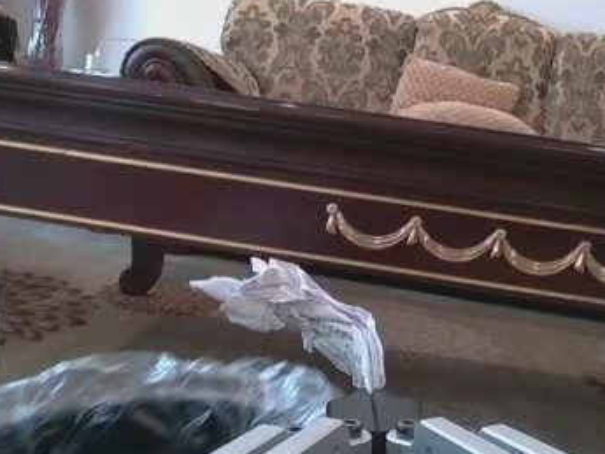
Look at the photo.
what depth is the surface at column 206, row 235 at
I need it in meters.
0.942 m
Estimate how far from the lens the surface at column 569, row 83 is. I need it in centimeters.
252.1 cm
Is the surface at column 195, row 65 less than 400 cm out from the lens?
yes
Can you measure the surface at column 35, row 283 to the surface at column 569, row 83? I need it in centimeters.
195.2 cm
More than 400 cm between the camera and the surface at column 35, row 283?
no
